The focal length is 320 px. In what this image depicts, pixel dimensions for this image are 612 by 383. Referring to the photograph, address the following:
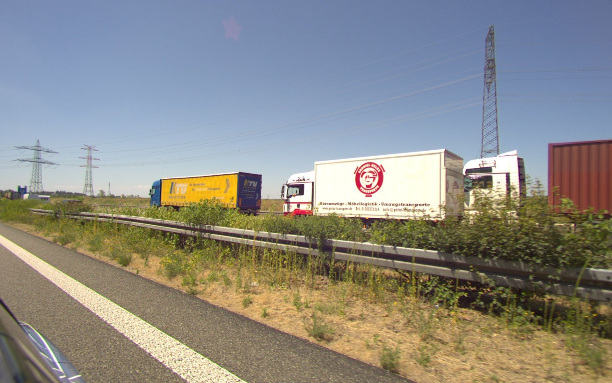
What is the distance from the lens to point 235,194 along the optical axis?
2643cm

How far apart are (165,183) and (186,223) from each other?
1155 inches

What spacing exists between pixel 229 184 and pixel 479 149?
20188 millimetres

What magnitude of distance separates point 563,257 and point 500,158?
336 inches

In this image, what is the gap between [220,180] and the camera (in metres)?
27.8

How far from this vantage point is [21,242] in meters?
10.4

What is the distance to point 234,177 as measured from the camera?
26652mm

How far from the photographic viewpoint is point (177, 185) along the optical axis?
32.8m

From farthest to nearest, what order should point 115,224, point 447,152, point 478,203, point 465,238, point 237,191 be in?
point 237,191 > point 447,152 > point 115,224 > point 478,203 > point 465,238

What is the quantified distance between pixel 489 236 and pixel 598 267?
0.92 meters

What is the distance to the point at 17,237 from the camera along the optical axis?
38.6ft

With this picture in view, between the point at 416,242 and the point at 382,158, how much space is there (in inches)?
366

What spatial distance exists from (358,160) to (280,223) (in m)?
8.85

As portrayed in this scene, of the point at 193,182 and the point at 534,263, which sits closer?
the point at 534,263

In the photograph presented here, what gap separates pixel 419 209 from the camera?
436 centimetres

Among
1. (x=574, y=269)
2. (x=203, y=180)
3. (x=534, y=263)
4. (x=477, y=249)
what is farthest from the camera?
(x=203, y=180)

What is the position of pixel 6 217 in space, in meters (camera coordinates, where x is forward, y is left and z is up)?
(21.56, 19.96, -1.80)

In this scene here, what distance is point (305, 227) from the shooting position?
5452mm

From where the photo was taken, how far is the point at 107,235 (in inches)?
429

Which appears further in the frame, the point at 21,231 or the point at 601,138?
the point at 21,231

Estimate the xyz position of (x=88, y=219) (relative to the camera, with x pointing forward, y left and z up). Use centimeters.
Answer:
(1378, 922, -124)

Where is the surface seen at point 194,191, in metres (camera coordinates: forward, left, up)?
(30.56, 10.22, -0.05)

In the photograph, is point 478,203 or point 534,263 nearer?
point 534,263
